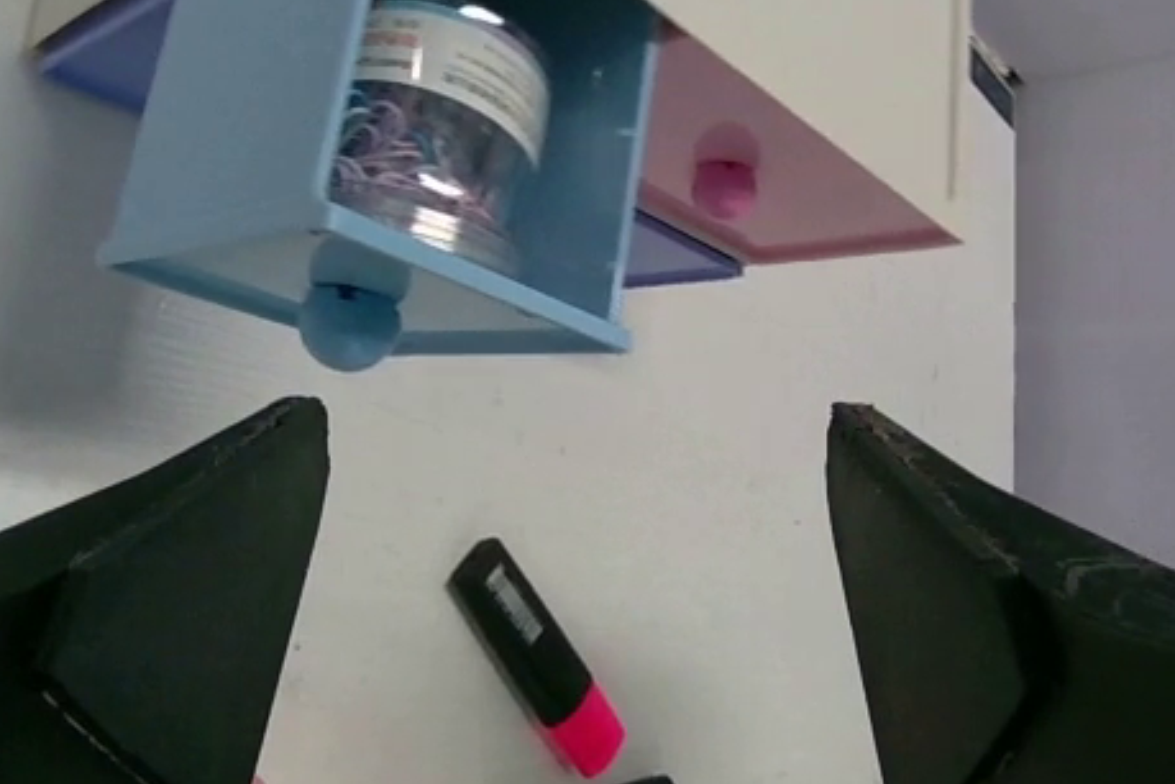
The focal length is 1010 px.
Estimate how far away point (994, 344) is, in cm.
79.9
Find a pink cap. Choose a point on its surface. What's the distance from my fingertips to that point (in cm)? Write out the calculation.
Where the fingertips would meet: pixel (571, 425), depth: about 14.9 cm
Pink cap: pixel (590, 736), depth: about 38.3 cm
Ahead = object depth - fingertip depth = 38.3 - 14.9 = 23.4 cm
Right of the fingertips: about -0.2 cm
Down from the fingertips: about 14.5 cm
Total distance = sqrt(ahead^2 + right^2 + down^2) = sqrt(23.4^2 + (-0.2)^2 + 14.5^2) = 27.5 cm
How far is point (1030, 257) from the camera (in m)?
0.899
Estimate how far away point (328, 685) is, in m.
0.316
